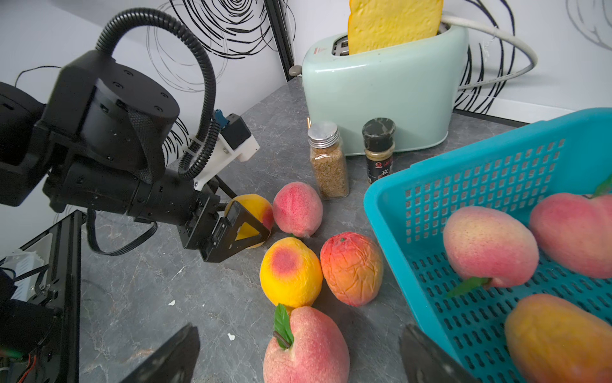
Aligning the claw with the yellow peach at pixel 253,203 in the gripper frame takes 7 cm to the left and 7 cm down.
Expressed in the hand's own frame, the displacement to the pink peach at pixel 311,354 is 1 cm to the right, 10 cm down and 4 cm forward.
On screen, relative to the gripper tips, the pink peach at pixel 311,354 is lower.
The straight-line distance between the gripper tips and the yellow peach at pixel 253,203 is 24 cm.
